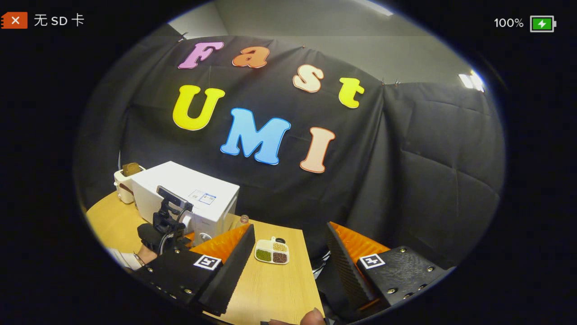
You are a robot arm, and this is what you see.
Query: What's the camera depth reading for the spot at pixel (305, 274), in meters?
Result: 0.431 m
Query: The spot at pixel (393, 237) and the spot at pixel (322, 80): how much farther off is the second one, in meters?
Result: 0.175 m
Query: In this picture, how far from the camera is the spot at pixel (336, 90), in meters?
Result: 0.809 m
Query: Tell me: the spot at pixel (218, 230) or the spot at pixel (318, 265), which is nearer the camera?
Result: the spot at pixel (218, 230)
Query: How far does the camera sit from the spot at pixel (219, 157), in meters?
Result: 0.757 m
